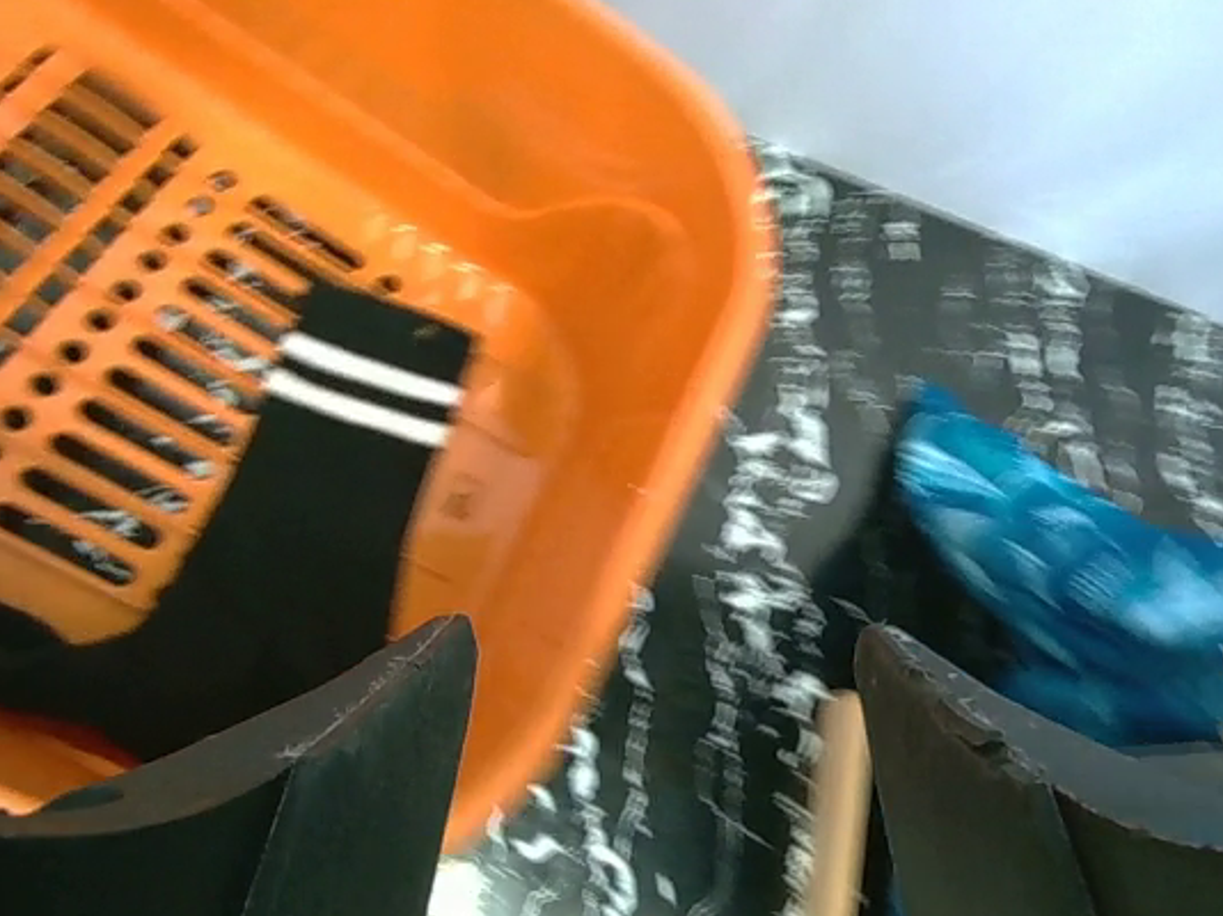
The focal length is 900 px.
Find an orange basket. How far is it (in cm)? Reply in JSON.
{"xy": [177, 147], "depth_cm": 37.1}
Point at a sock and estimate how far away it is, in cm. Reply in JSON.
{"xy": [278, 603], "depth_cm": 33.6}
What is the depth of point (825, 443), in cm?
48.6
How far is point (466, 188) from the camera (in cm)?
36.6
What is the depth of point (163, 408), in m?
0.342
